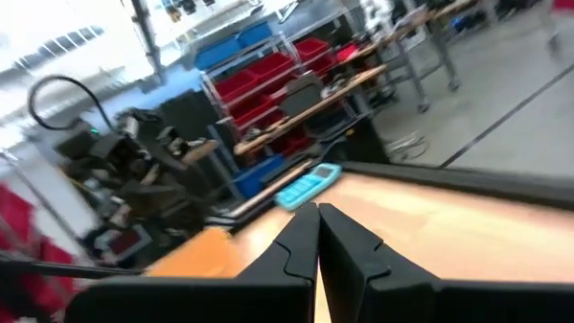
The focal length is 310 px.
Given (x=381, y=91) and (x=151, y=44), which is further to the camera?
(x=381, y=91)

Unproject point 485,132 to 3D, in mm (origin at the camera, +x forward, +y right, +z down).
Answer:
(2444, 1590, -230)

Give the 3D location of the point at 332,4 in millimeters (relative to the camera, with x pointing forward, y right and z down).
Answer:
(4600, 692, -2364)

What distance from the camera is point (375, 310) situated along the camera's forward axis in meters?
0.06

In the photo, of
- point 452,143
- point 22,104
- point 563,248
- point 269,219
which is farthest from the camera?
point 22,104

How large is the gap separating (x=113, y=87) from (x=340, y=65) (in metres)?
3.14

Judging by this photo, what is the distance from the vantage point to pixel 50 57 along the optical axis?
12.466 feet

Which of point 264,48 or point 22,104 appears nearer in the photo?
point 264,48

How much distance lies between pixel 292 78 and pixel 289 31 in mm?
1269

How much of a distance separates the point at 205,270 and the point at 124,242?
7.218 ft

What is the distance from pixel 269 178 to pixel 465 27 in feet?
15.35

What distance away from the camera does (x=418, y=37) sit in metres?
4.82

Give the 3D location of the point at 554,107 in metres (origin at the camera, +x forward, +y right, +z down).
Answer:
(2.225, 1.962, -0.394)

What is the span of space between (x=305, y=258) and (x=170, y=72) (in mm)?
4878

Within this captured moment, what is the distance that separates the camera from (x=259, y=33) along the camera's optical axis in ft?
11.71

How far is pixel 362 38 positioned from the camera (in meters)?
4.31

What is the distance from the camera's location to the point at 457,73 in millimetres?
4406

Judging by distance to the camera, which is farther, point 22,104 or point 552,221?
point 22,104

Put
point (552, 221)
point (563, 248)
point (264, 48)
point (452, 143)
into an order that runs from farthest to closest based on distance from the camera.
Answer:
1. point (264, 48)
2. point (452, 143)
3. point (552, 221)
4. point (563, 248)

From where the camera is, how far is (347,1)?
460.0 cm

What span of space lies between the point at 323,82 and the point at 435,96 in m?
1.56

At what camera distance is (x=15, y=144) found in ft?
12.93

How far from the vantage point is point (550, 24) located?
3728 millimetres
